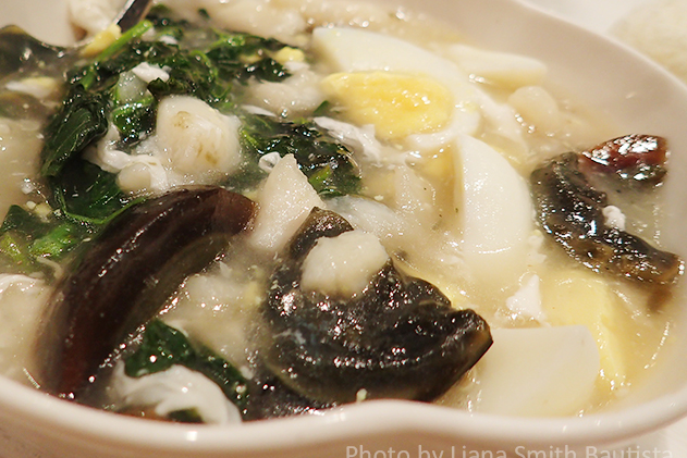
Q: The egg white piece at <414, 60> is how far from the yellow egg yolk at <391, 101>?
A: 0.7 inches
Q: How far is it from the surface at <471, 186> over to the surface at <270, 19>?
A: 3.1 inches
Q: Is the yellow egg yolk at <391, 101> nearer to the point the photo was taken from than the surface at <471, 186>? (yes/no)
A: no
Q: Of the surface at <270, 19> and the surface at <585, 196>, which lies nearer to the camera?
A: the surface at <585, 196>
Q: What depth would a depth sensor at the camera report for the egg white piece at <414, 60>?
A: 6.3 inches
